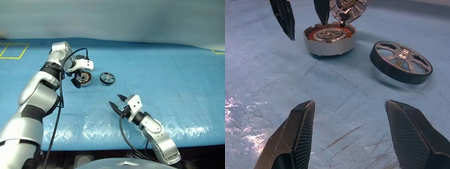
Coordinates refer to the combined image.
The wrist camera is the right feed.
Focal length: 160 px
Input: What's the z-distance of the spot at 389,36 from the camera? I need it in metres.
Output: ~0.331 m
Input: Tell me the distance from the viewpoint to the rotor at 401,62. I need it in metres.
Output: ~0.211 m
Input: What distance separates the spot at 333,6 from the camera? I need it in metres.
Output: ~0.284 m
